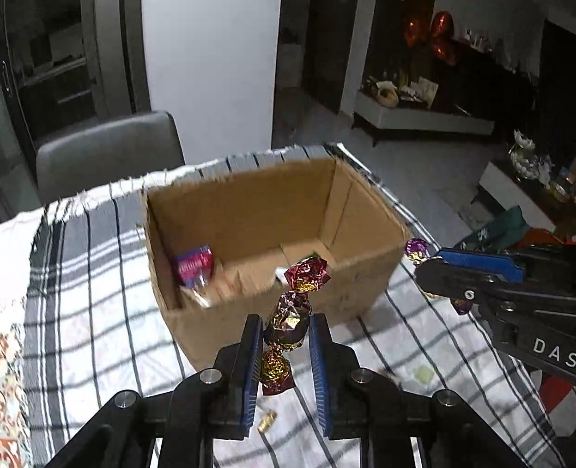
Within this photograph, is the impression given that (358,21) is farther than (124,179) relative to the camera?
Yes

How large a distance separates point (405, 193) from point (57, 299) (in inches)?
77.71

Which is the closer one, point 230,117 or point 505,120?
point 230,117

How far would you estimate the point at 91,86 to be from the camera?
3.504ft

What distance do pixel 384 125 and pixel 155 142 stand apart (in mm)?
2063

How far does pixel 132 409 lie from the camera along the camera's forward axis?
0.057 m

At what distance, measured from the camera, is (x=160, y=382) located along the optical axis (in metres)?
0.272

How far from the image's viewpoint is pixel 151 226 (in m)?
0.250

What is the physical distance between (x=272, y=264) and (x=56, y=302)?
347 millimetres

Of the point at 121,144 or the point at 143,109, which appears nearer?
the point at 121,144

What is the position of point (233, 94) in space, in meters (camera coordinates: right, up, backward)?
(-0.259, 0.670, -1.227)

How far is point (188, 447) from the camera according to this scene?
0.047 metres

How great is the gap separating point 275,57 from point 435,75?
6.346ft

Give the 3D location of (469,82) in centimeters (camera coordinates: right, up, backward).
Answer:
(197.8, 169.0, -231.0)

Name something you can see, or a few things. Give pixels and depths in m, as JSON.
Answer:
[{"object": "red foil candy", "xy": [289, 330], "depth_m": 0.116}]

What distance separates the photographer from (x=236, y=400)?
69 mm

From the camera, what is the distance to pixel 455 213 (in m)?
1.766

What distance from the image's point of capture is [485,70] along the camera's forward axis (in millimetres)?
2240
